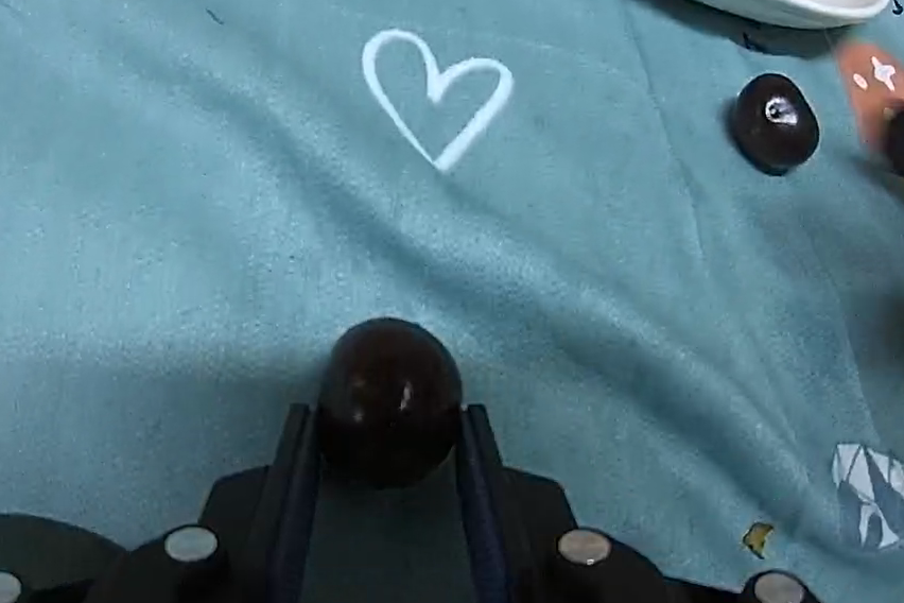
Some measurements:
(1) Give a pixel on a dark plum, and its distance along the optical axis in millimeters.
Solution: x=386, y=400, 112 millimetres
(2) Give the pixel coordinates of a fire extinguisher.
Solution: can't see any fire extinguisher
